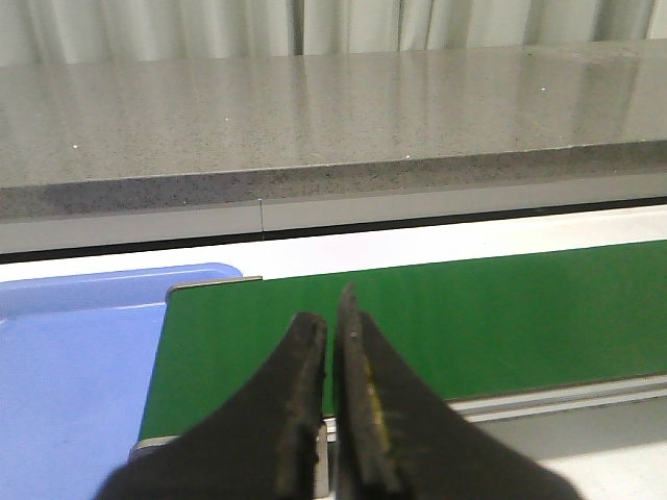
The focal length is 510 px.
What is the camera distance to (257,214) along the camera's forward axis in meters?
0.609

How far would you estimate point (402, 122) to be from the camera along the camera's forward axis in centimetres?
71.3

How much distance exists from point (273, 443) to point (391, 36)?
43.58 inches

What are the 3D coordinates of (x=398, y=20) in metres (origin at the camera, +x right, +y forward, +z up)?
(0.134, 1.074, 0.432)

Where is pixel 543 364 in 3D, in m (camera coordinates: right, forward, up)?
(0.139, 0.342, -0.091)

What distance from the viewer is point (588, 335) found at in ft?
1.196

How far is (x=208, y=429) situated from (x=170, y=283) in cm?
46.9

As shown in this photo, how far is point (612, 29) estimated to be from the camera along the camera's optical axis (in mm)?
1143

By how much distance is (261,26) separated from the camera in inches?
41.70

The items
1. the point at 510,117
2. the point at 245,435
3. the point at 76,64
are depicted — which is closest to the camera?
the point at 245,435

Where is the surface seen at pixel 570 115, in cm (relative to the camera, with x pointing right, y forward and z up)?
(32.8, 71.4, 15.5)

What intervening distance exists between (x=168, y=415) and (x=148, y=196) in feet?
1.034

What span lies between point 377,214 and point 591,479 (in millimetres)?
359

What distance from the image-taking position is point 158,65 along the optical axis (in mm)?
1038

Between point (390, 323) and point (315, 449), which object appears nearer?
point (315, 449)

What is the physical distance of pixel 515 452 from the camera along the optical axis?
0.064m

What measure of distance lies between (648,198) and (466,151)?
0.273 m

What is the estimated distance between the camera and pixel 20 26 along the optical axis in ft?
3.435

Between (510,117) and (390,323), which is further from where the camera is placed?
(510,117)

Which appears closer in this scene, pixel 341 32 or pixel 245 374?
pixel 245 374

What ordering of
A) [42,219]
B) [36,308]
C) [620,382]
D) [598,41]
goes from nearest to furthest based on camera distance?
[620,382] → [36,308] → [42,219] → [598,41]

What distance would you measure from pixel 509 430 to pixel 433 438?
348 millimetres

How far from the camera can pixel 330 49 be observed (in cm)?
110.6
